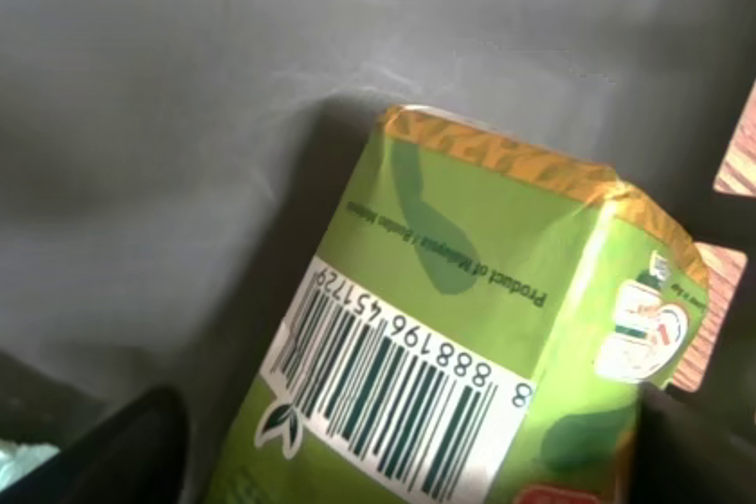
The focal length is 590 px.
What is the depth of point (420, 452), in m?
0.07
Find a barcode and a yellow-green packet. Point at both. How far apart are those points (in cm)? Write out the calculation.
Barcode: pixel (398, 396), depth: about 6.9 cm
Yellow-green packet: pixel (503, 292), depth: about 6.8 cm
Gap across the image: about 1.7 cm
Depth gap = 6.9 - 6.8 = 0.1 cm
Straight-line distance = sqrt(gap across the image^2 + depth gap^2) = sqrt(1.7^2 + 0.1^2) = 1.7 cm
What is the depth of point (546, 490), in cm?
6.6
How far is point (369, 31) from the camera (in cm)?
10.8
